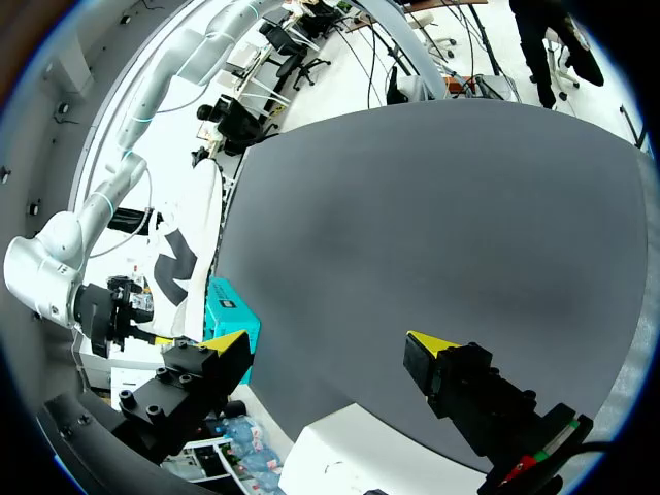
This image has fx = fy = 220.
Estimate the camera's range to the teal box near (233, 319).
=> The teal box near (233, 319) sits about 609 mm away.
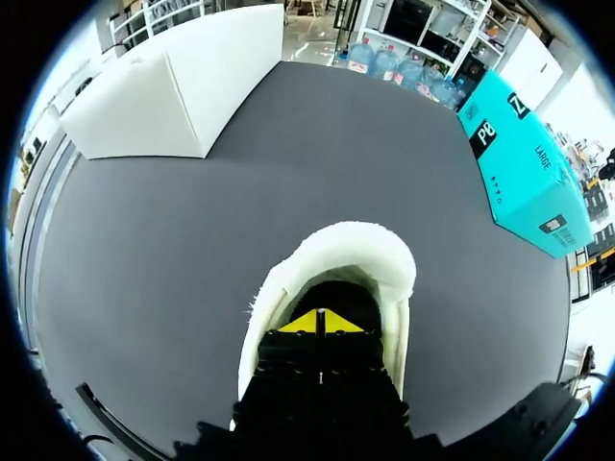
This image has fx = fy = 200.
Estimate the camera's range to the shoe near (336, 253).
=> The shoe near (336, 253) sits about 72 mm away.
